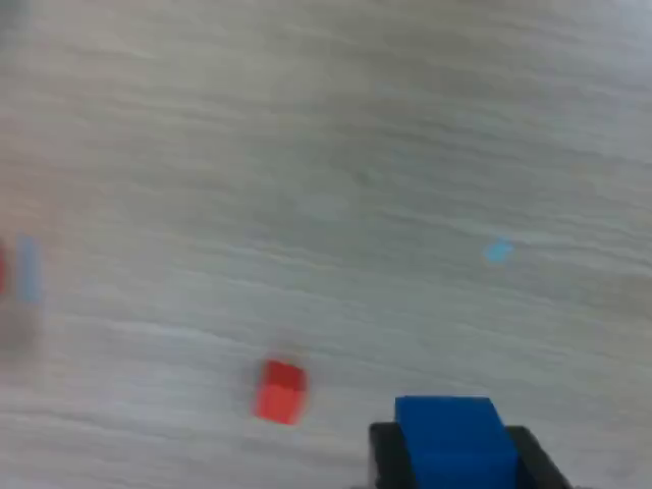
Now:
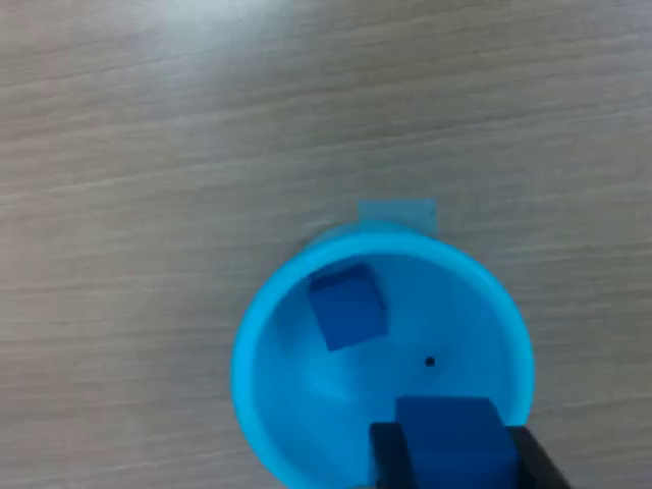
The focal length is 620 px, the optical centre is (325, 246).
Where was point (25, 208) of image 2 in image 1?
out of view
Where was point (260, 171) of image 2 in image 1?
out of view
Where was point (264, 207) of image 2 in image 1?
out of view
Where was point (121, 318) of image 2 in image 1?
out of view
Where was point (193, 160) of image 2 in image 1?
out of view
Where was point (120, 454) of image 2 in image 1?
out of view
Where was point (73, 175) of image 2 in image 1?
out of view
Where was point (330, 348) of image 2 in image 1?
out of view
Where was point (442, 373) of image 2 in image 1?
out of view
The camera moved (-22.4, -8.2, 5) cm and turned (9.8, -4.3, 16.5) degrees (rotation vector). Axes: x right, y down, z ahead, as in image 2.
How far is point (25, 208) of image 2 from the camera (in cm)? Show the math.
In image 1: out of view, so can't triangulate
Depth by eye ≈ 27.0 cm
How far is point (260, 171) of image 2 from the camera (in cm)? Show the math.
In image 1: out of view, so can't triangulate
Depth by eye ≈ 26.5 cm
